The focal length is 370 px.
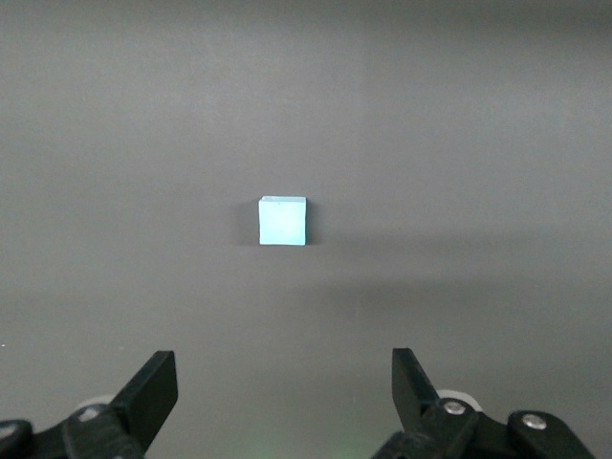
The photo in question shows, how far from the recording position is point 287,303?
1.905ft

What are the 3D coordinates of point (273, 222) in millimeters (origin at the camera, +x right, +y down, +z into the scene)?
(-46, -15, 490)

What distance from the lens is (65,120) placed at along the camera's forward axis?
51.8 centimetres

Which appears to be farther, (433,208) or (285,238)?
(433,208)

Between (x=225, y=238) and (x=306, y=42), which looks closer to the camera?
(x=306, y=42)

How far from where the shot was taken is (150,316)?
22.97 inches

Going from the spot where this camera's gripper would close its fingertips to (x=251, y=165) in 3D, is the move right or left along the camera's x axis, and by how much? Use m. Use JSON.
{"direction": "left", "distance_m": 0.072}

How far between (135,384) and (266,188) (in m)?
0.435

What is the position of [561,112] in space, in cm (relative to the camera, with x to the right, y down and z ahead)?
(35.9, -17.2, 52.2)

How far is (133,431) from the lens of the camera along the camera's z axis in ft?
0.383

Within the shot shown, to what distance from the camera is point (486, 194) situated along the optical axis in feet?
1.792

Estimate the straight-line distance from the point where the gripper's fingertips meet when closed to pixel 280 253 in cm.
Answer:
40.2

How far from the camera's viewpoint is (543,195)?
548 millimetres

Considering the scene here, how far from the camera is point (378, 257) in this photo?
22.28 inches

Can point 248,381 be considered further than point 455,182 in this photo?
Yes

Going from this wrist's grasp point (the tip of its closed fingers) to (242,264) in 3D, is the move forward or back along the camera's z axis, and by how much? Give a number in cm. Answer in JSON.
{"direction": "forward", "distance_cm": 40.2}

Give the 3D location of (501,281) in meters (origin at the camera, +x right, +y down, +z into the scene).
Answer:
(0.301, 0.075, 0.576)

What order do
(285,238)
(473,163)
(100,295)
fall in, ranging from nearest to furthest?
1. (285,238)
2. (473,163)
3. (100,295)

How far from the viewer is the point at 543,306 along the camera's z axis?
1.923ft

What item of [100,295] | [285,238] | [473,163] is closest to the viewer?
[285,238]

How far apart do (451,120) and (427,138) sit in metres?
0.041

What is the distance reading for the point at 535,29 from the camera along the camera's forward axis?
49.8 cm

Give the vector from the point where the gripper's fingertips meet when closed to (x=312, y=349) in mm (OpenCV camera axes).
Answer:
(16, 125, 434)

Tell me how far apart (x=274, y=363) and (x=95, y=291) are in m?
0.305

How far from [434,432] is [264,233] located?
1.346 ft

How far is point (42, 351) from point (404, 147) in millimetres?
652

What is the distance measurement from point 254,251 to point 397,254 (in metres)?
0.217
